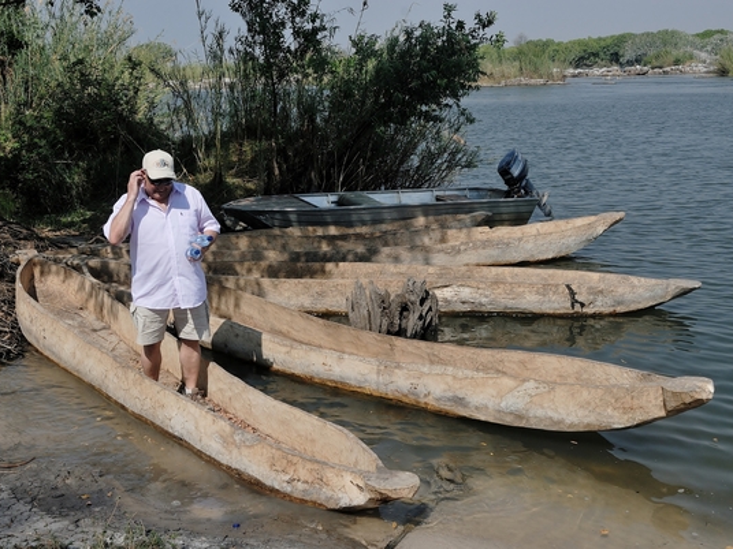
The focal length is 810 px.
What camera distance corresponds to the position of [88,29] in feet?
44.0

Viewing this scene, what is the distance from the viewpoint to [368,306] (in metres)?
7.34

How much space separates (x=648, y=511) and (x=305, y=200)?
7.77m

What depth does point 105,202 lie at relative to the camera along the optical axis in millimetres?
12308

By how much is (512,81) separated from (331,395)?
173ft

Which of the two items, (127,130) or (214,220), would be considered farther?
(127,130)

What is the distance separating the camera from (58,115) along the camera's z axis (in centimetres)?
1234

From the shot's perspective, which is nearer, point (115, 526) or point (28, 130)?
point (115, 526)

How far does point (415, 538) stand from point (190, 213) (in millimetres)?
2419

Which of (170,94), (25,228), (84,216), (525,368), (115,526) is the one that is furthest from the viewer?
(170,94)

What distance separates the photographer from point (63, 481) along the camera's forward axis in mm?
4839

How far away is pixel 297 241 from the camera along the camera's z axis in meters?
10.4

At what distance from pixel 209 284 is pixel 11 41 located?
4.83 metres

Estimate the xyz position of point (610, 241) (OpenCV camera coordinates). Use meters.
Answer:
(3.72, -0.51, 12.39)

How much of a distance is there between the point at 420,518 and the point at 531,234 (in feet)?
22.5

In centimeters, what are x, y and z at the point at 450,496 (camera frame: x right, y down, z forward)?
(52, 137, 498)

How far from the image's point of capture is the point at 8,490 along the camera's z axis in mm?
4634

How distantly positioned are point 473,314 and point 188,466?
437 centimetres

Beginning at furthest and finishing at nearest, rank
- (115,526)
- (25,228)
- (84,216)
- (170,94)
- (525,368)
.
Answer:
1. (170,94)
2. (84,216)
3. (25,228)
4. (525,368)
5. (115,526)

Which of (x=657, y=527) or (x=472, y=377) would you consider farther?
(x=472, y=377)

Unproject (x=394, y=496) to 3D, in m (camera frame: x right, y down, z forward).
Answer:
(0.14, 1.12, 4.09)

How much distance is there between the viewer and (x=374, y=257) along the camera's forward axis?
991 cm

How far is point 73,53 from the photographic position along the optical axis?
13.1m
